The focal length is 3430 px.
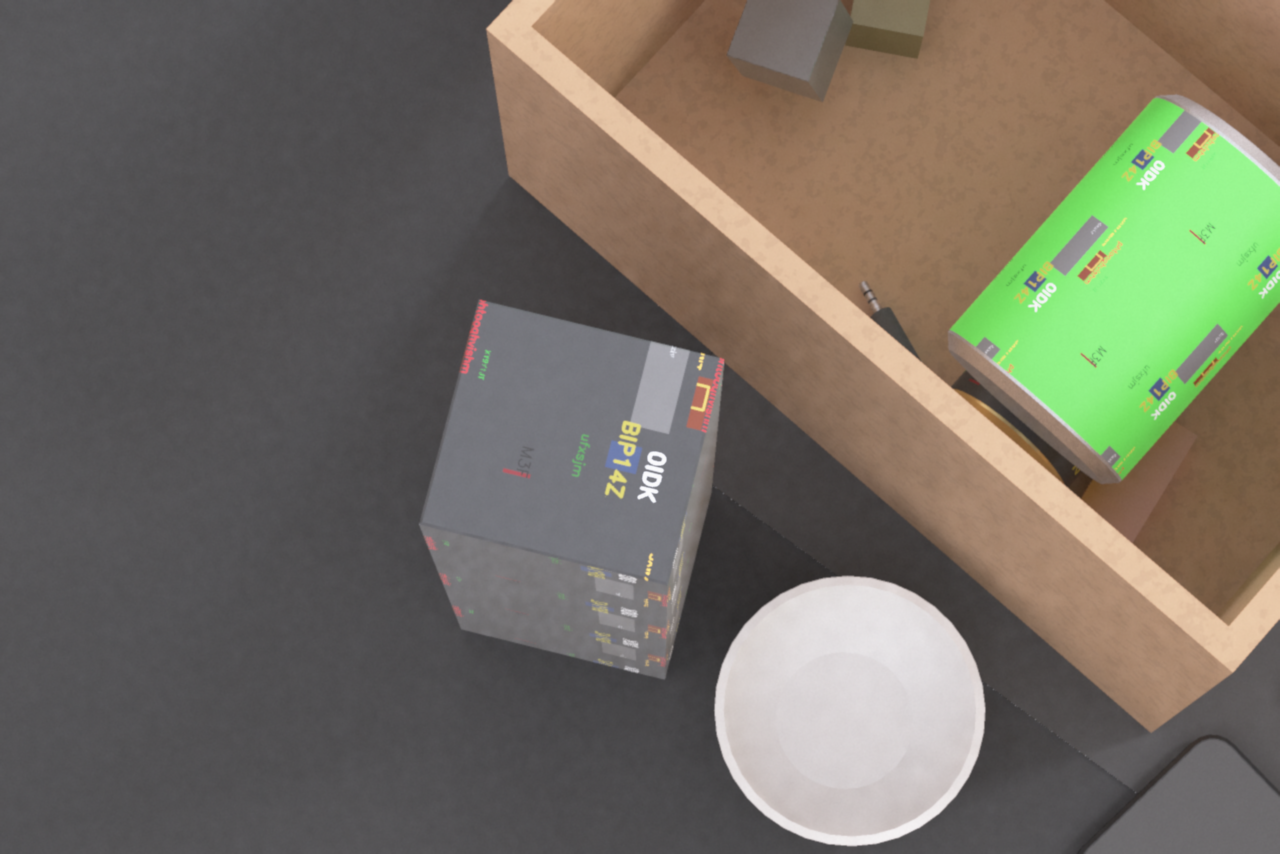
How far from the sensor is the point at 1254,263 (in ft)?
3.545

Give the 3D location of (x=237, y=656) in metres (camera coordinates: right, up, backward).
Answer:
(-0.140, -0.080, -1.193)

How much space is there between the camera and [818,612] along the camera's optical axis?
1.177 metres

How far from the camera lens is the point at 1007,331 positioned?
1.085 metres

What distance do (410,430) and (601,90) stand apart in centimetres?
19.9

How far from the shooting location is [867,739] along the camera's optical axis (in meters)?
1.182

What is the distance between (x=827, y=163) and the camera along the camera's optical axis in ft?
4.010

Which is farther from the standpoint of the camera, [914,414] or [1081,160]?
[1081,160]

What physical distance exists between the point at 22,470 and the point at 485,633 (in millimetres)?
174

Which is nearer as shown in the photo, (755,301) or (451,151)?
(755,301)

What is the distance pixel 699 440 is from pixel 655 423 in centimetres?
1.4

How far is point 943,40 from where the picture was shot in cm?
123.1

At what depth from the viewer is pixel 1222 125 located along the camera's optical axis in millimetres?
1081

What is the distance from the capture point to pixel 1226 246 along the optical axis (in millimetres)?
1076

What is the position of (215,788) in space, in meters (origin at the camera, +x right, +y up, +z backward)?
(-0.147, -0.125, -1.184)

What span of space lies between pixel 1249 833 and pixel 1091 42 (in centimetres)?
28.7
